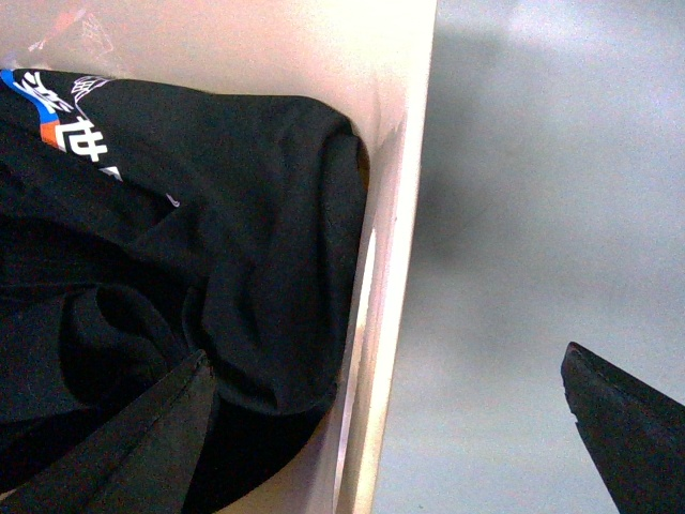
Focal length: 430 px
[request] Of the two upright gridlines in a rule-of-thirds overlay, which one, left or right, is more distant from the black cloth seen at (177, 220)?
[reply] right
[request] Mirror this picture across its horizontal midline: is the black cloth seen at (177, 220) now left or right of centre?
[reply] left
